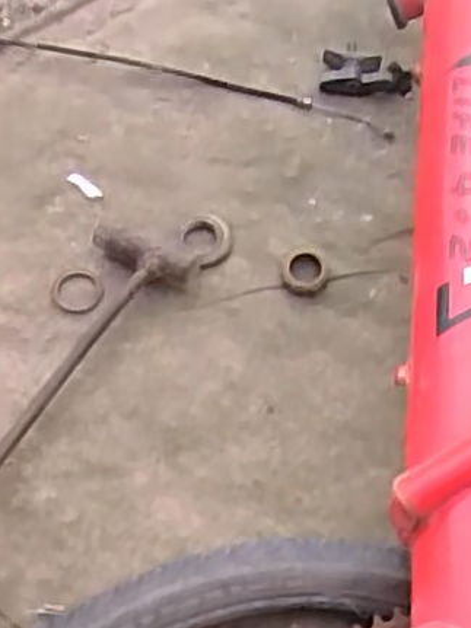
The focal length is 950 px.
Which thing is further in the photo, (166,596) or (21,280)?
(21,280)

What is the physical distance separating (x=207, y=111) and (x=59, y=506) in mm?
323

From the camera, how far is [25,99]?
76.9cm

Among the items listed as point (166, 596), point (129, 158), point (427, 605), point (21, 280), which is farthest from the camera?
point (129, 158)

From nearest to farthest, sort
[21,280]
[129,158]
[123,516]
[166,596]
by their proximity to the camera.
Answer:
[166,596], [123,516], [21,280], [129,158]

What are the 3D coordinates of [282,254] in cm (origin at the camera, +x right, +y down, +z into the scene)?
(3.3, -4.1, 66.2)

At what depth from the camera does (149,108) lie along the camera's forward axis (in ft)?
2.43

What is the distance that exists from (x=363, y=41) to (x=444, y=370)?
0.33m

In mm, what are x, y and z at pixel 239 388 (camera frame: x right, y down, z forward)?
(3, 49, 621)

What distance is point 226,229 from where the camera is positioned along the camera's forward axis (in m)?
0.67

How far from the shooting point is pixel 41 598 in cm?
55.5

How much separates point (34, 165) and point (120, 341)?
17.3 centimetres

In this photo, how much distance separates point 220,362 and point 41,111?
268 millimetres

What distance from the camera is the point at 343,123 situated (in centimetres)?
71.8

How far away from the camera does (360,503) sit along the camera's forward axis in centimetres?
57.5

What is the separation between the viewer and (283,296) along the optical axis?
0.65 metres

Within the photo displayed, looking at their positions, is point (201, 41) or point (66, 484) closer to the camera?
point (66, 484)

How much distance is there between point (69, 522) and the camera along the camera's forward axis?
57.6cm

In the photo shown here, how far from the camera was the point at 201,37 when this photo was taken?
76.0 cm

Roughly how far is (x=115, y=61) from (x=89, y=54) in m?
0.02

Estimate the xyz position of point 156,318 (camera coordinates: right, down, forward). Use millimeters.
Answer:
(-53, 3, 640)

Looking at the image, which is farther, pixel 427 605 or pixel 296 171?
pixel 296 171

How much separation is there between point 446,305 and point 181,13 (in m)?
0.38
